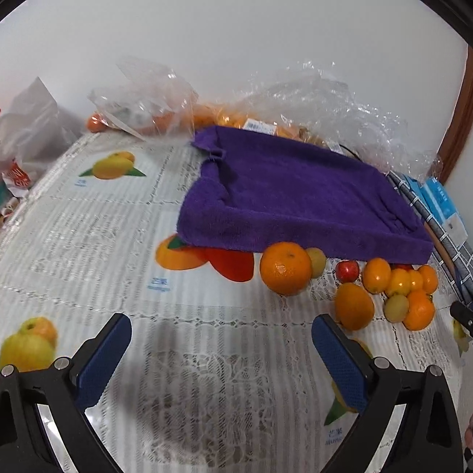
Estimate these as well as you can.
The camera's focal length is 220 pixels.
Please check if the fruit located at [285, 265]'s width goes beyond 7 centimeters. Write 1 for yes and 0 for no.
0

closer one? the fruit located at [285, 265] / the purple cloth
fruit

